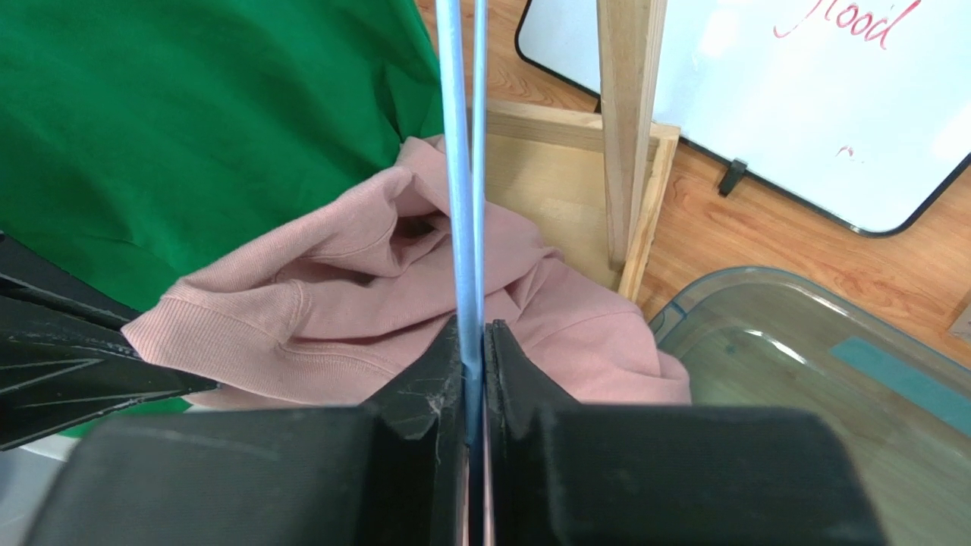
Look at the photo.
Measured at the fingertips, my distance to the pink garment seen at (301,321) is 86 millimetres.
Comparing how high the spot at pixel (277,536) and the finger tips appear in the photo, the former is lower.
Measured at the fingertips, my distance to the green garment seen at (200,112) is 226 millimetres.
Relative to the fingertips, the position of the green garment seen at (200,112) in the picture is higher.
